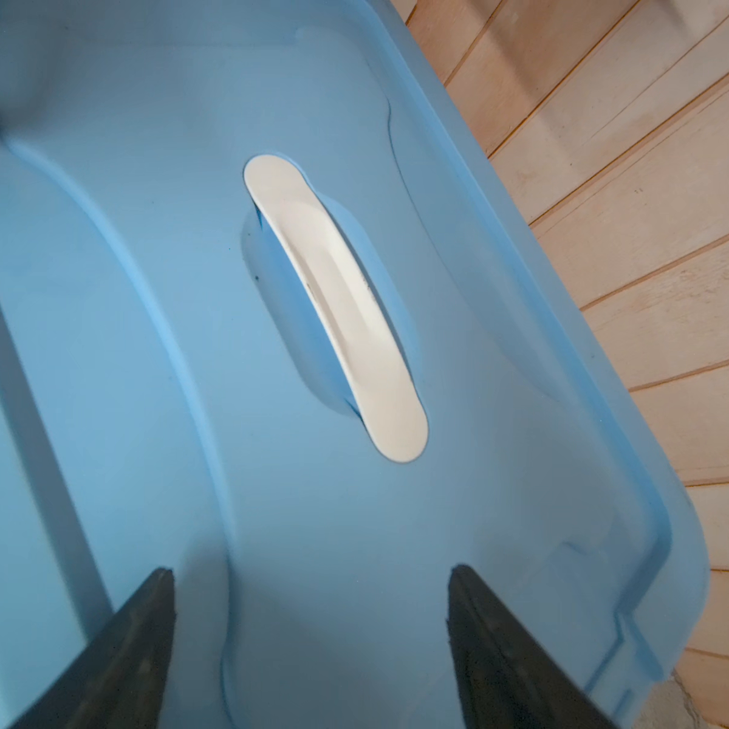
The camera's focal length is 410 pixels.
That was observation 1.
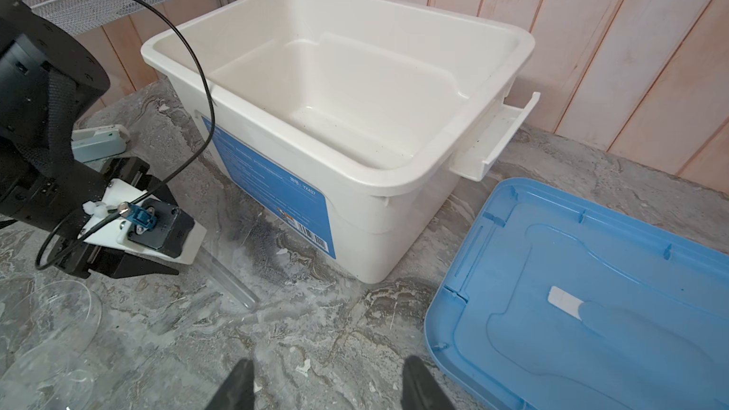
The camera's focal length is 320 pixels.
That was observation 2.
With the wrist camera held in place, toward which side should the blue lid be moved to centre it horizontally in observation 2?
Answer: left
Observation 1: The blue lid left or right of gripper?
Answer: left
